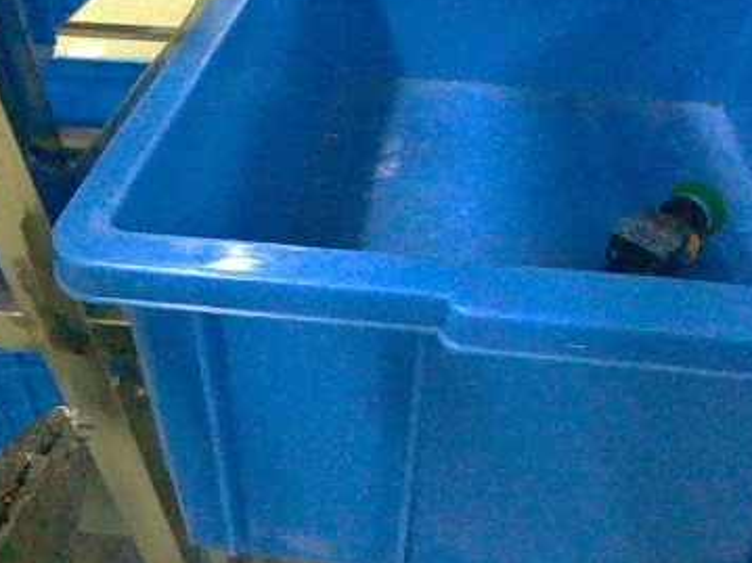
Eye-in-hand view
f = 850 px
The green button at (671, 233): nearer than 20 cm to the end effector's fingertips?
Options: Yes | No
No
